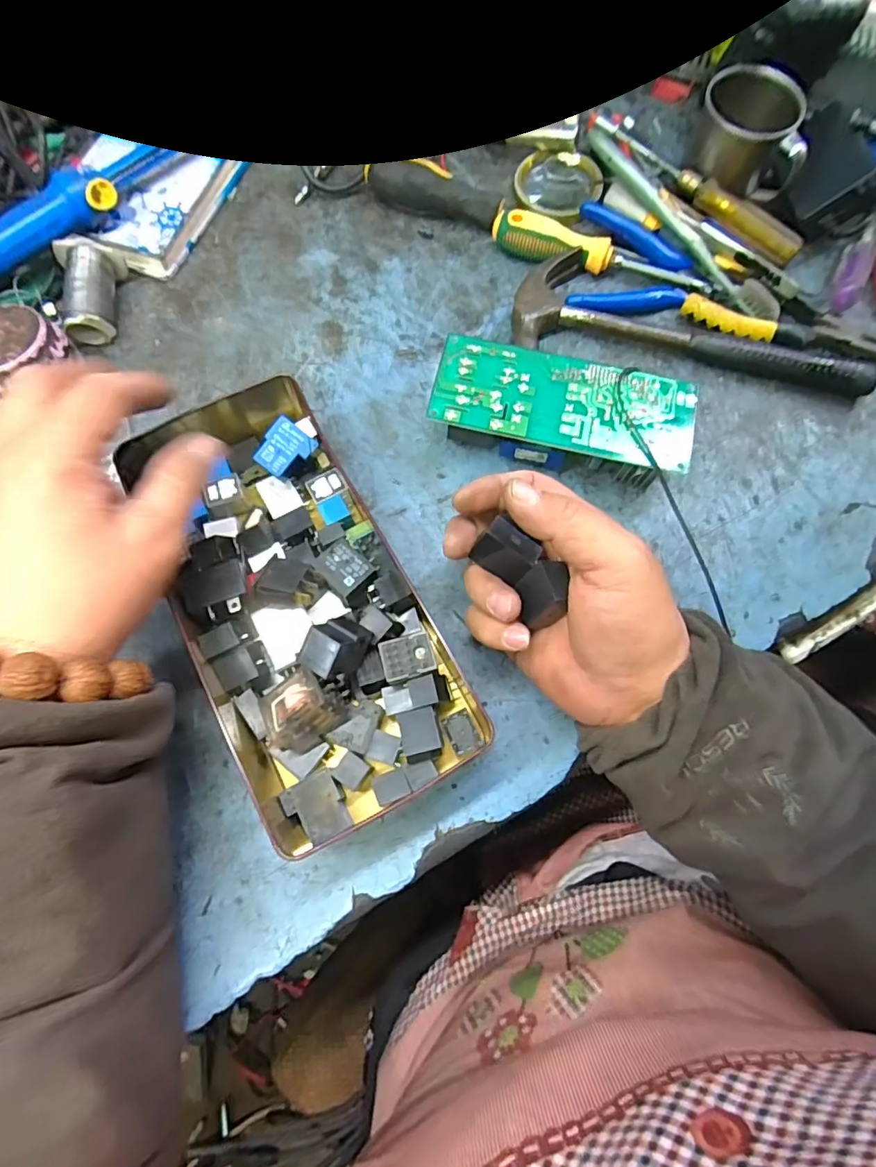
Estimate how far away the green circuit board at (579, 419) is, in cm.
35.5
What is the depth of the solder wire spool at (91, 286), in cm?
39.0
